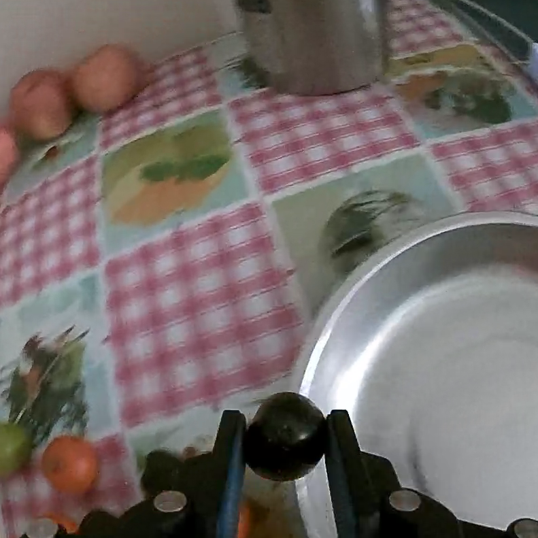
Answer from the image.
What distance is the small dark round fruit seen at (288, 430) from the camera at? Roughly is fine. 11 cm from the camera.
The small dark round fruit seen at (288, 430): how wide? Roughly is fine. It measures about 2 cm.
